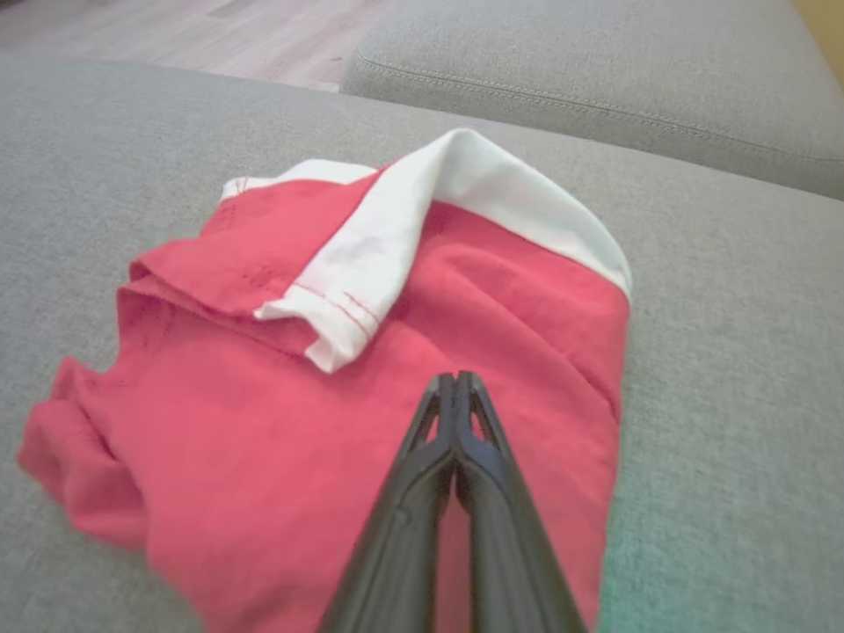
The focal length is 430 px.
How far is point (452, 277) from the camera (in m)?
0.133
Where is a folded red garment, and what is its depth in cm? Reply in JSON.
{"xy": [238, 440], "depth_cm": 10.0}
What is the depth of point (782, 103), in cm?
40.0
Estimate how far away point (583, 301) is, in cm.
14.4
